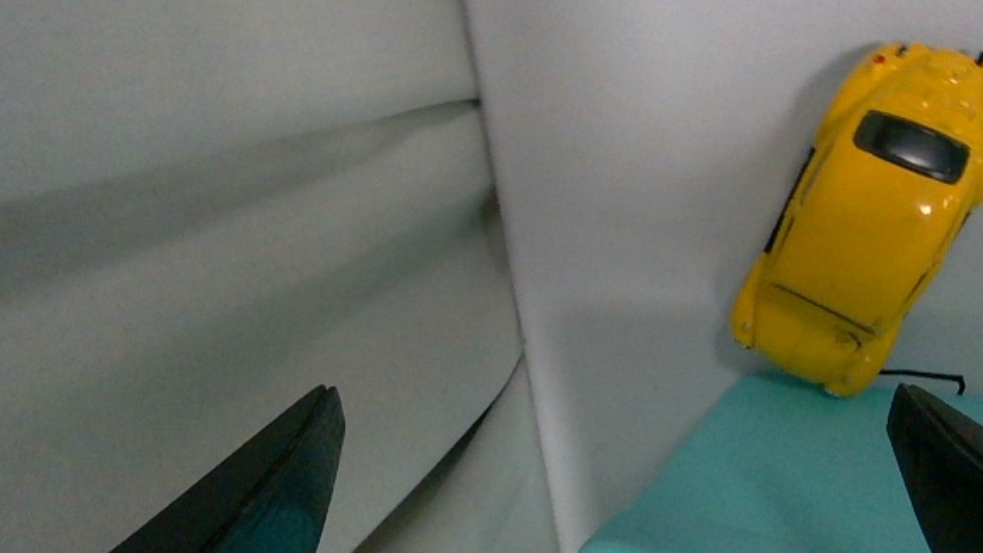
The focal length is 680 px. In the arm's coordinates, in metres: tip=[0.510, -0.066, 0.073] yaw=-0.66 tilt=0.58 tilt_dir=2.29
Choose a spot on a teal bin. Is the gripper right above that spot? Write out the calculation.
Teal bin: pixel (776, 535)
Spot straight below the gripper: (792, 192)
Error right in the image ≈ 0.023 m (measured in the arm's xy plane; from this camera angle, the point appears left of the landing spot)
Error up in the image ≈ -0.058 m
Image right, in the arm's axes = (cos(yaw), sin(yaw)) = (cos(-0.66), sin(-0.66)) = (0.790, -0.613)
Image up, in the arm's axes = (-sin(yaw), cos(yaw)) = (0.613, 0.790)
Move = error right · image right + error up · image up = 0.023 · (0.790, -0.613) + (-0.058) · (0.613, 0.790) = (-0.017, -0.060) m
Target = tip + move = (0.510, -0.066) + (-0.017, -0.060) = (0.493, -0.126) m
Length of the move = √((-0.017)² + (-0.060)²) = 0.062 m
Lined up (within 0.02 m)? 0.062 ≥ 0.02, so no
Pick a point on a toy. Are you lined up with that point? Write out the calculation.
Toy: pixel (915, 140)
Spot straight below the gripper: (792, 192)
Error right in the image ≈ 0.027 m
Error up in the image ≈ 0.019 m
Image right, in the arm's axes = (cos(yaw), sin(yaw)) = (cos(-0.66), sin(-0.66)) = (0.790, -0.613)
Image up, in the arm's axes = (-sin(yaw), cos(yaw)) = (0.613, 0.790)
Move = error right · image right + error up · image up = 0.027 · (0.790, -0.613) + 0.019 · (0.613, 0.790) = (0.033, -0.002) m
Target = tip + move = (0.510, -0.066) + (0.033, -0.002) = (0.543, -0.068) m
Length of the move = √(0.033² + (-0.002)²) = 0.033 m
Lined up (within 0.02 m)? 0.033 ≥ 0.02, so no
